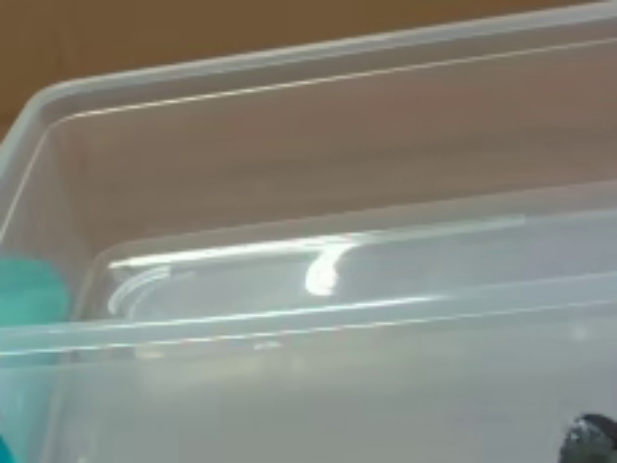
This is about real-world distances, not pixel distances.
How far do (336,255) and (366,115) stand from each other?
0.070 m

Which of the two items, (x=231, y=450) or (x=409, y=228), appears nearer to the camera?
(x=231, y=450)

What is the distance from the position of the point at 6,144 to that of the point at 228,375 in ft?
0.504

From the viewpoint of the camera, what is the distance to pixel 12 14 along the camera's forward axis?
0.578 m

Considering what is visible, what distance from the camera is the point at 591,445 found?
0.322 ft

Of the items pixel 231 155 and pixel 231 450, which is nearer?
pixel 231 450

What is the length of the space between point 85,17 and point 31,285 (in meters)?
0.301

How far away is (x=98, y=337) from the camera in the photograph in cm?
24.3

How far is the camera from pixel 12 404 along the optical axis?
262mm

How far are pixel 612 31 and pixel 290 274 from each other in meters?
0.176

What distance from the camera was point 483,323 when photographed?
24.8cm

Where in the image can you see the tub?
[434,277]

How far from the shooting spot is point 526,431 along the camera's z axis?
0.283 meters

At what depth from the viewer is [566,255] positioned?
0.423m

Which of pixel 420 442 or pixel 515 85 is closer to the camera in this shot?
pixel 420 442

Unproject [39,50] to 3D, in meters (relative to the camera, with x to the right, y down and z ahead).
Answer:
(-0.191, -0.128, 0.595)

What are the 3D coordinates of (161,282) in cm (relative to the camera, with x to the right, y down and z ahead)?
(-7.2, 2.5, 42.6)

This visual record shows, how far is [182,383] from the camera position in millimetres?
259
